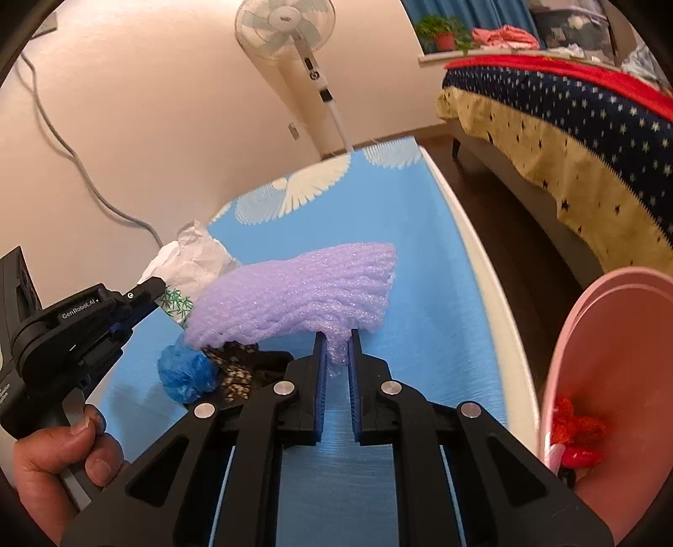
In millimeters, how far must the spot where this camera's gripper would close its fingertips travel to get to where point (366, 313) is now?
23

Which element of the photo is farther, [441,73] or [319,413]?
[441,73]

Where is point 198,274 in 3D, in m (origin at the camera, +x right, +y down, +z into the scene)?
(-0.128, -0.001, 0.215)

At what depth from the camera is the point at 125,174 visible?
1.067 feet

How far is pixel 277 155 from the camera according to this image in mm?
946

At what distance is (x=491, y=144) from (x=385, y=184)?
485 millimetres

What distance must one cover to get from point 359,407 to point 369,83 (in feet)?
5.023

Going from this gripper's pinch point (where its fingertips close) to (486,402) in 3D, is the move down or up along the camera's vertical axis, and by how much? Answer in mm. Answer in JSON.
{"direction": "down", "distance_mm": 30}

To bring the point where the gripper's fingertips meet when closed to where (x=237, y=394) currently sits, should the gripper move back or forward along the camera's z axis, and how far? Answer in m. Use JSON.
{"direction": "forward", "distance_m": 0.023}

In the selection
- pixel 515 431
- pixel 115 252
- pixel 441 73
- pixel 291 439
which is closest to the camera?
pixel 291 439

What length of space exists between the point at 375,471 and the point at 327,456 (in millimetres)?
32

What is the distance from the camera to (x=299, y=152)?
1.169 meters

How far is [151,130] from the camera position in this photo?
377mm

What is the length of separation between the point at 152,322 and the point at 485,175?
1182mm

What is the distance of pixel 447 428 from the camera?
63mm

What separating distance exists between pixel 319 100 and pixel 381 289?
147.6 cm

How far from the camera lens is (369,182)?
0.360m

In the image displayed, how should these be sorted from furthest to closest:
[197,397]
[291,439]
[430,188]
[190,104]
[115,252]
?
[190,104]
[115,252]
[430,188]
[197,397]
[291,439]

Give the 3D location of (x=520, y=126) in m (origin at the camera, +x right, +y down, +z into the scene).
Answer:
(0.372, -0.304, 0.356)

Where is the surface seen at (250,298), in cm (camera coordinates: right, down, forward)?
(-4.8, 1.2, 13.9)

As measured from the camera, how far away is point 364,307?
0.133 m

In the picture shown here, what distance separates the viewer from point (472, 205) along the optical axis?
2.631 feet

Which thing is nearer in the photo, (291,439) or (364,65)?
(291,439)

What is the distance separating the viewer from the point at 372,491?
10.5 cm

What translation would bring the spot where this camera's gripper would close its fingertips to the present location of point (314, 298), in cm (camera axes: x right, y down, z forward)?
(-1.2, -2.5, 0.4)

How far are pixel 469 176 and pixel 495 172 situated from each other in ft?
1.199

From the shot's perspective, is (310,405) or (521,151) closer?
(310,405)
